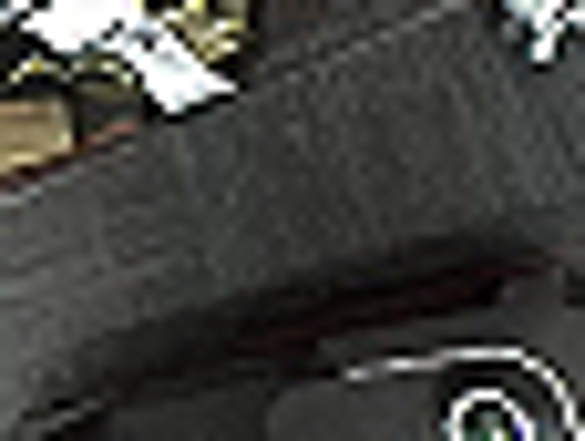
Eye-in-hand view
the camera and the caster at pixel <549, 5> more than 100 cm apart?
No
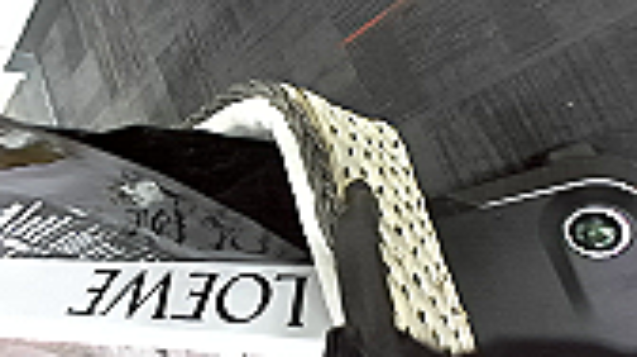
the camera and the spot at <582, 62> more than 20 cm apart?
Yes
